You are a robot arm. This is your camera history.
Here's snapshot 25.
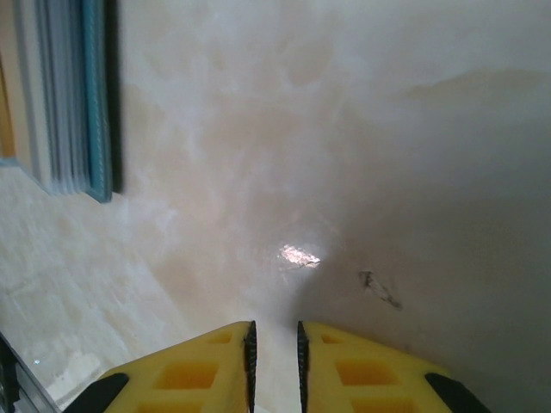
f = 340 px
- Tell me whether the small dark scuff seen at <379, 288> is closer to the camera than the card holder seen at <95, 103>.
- yes
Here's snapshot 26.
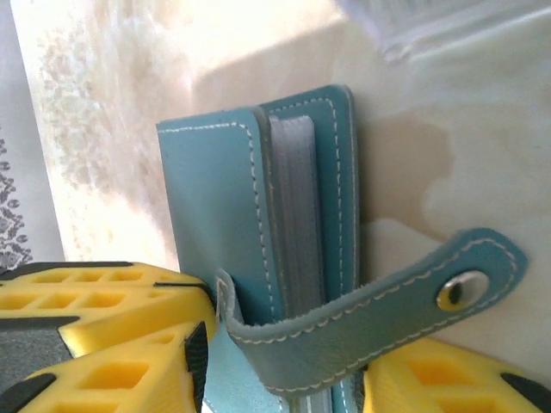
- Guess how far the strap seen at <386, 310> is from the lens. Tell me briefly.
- Maybe 2.3 in.
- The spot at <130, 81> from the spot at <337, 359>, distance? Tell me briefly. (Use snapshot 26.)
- Straight line: 7.0 in.
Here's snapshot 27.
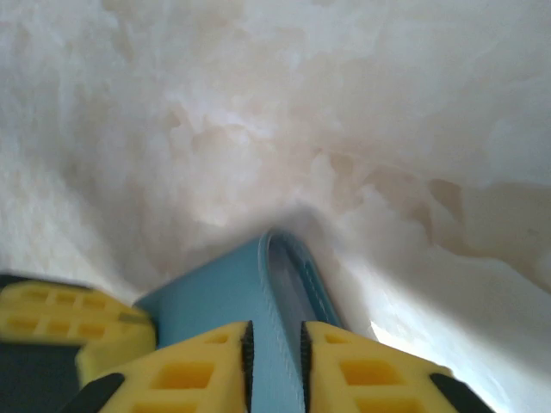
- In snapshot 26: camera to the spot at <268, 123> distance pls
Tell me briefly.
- Somewhere near 2.7 in.
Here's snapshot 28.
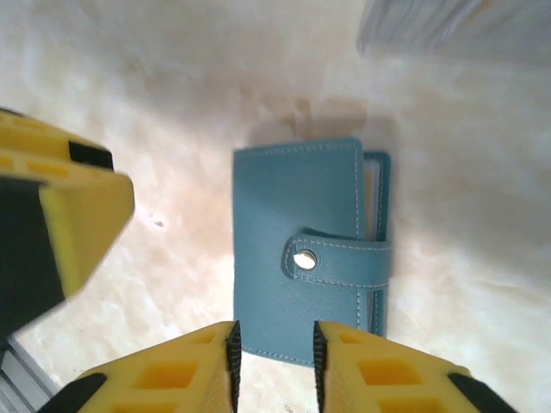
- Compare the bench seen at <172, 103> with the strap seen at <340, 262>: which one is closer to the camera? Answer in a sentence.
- That's the strap.
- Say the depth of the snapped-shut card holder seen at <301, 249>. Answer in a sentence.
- That's 5.9 in.
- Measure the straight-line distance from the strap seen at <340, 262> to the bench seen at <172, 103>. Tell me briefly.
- Best guess: 5.9 in.
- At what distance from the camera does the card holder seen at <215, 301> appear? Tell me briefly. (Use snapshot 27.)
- 5.4 in from the camera.
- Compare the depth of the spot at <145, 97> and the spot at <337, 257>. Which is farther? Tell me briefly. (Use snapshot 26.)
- The spot at <145, 97>, by depth.
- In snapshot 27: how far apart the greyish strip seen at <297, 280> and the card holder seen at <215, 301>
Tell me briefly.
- Just about 1.4 in.
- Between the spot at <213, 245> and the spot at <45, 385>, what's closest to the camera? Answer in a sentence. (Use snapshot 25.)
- It looks like the spot at <213, 245> is nearer.
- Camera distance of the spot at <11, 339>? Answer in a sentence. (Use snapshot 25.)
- Its depth is about 11.7 in.
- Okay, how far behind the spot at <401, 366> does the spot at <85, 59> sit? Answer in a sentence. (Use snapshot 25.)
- The spot at <85, 59> is 2.2 in farther back.
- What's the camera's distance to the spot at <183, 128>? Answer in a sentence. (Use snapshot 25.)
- Its depth is about 4.4 in.
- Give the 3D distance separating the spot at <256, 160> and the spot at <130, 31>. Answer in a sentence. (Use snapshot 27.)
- I get 4.6 in.
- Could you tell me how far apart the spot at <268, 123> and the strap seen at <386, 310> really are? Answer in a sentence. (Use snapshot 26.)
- It comes to 1.7 in.
